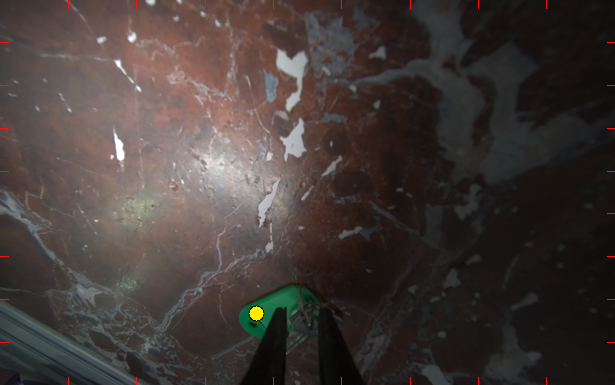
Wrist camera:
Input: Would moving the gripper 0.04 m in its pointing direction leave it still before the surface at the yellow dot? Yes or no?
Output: no
